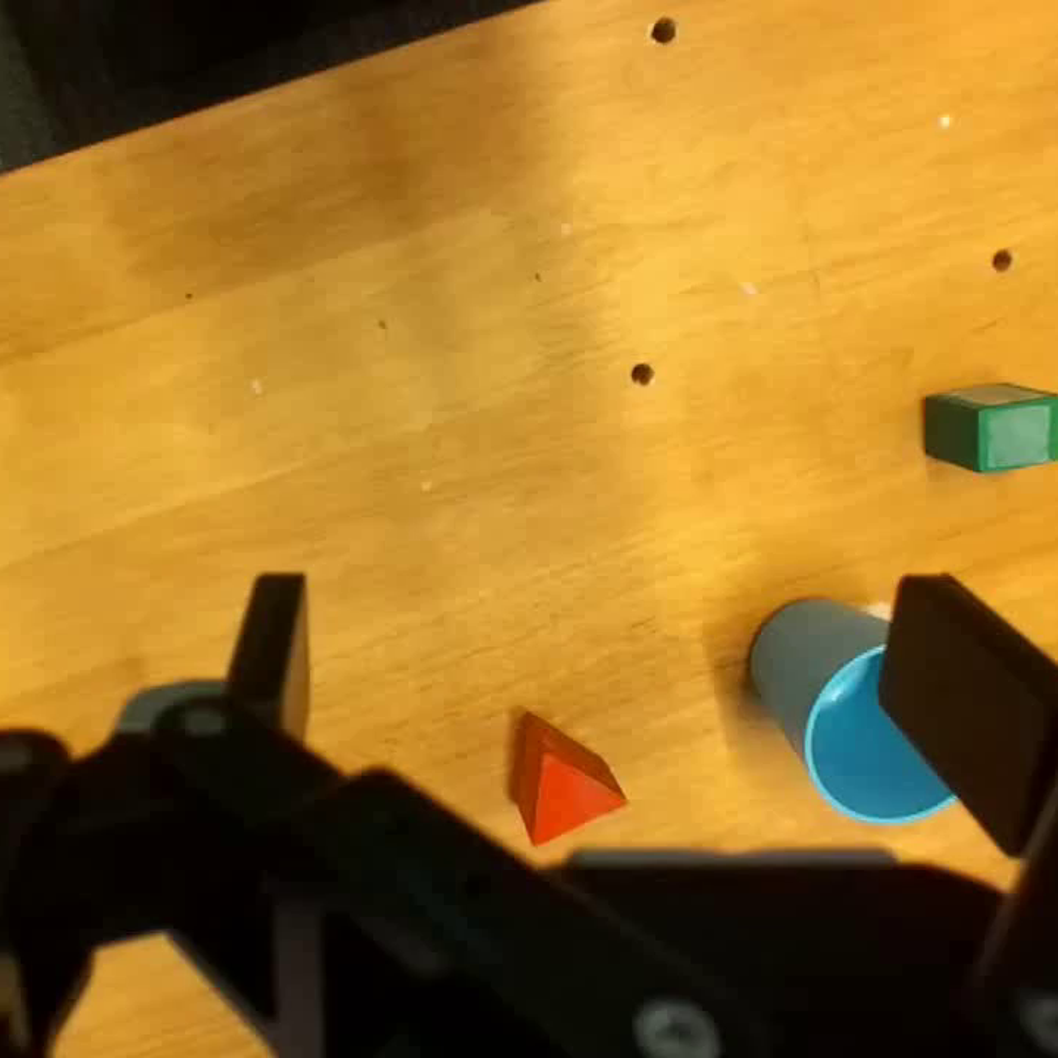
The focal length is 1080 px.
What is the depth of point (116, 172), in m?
0.433
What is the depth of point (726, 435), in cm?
47.4
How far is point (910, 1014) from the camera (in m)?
0.079
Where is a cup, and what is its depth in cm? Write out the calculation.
Position in the image: (816, 656)
Opposite edges: (801, 602), (884, 823)
Span in the image = sqrt((884 - 801)^2 + (823 - 602)^2) = 236 px
Physical span ≈ 10.1 cm
Distance from the camera = focal length * physical span / span in the image = 1080 * 10.1 / 236 = 46.2 cm
